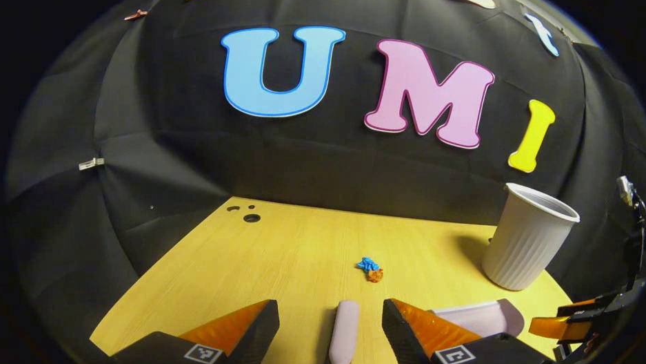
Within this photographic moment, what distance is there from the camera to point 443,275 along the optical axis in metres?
0.425

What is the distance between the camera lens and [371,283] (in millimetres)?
406

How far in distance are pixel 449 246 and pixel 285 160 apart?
570 mm

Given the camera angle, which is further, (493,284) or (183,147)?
(183,147)

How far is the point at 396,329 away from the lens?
0.098 metres

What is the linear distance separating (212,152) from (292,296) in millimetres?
538

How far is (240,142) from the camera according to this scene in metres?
0.620

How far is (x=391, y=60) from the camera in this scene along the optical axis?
46.4 centimetres

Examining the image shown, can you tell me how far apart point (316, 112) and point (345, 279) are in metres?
0.468

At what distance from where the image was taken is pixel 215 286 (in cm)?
35.4

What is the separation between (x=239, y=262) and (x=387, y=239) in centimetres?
39.9

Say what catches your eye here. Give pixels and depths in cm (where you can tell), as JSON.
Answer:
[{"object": "yellow wooden bench", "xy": [273, 247], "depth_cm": 50.5}, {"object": "untouched pale pink plastic broom", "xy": [338, 358]}]

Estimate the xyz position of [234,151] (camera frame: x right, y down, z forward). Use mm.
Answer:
(-272, -111, 636)

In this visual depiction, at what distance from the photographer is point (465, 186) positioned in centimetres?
61.5

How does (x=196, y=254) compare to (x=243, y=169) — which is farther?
(x=243, y=169)

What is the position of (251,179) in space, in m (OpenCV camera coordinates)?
(-0.229, -0.011, 0.680)

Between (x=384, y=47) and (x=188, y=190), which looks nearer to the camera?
(x=384, y=47)

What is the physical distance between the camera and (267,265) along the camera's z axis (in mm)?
440
